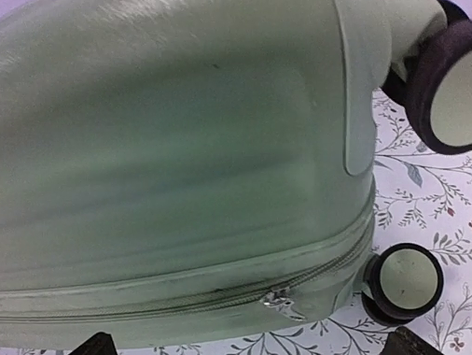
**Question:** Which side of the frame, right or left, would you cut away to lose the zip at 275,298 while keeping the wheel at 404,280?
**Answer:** Left

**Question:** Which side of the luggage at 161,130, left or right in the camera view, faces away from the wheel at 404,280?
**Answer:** Left

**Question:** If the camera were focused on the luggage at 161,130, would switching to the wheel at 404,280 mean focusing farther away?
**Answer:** Yes

